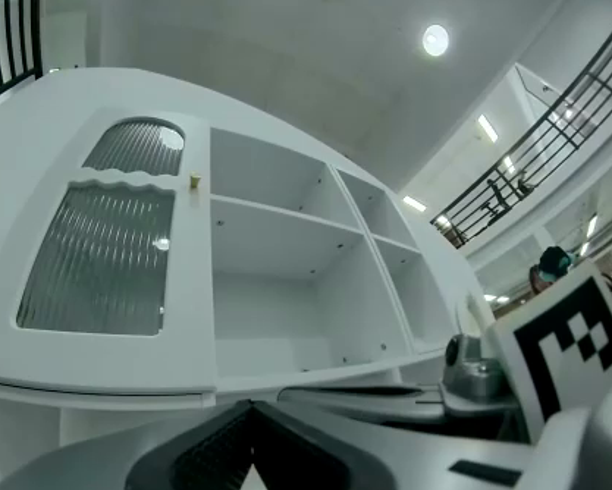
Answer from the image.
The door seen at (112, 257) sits 21.4 centimetres from the camera.
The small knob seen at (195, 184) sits 34.8 centimetres from the camera.
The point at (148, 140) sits 39.1 centimetres from the camera.
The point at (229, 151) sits 62.7 centimetres from the camera.
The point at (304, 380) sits 25.4 centimetres from the camera.
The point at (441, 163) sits 487.5 centimetres from the camera.
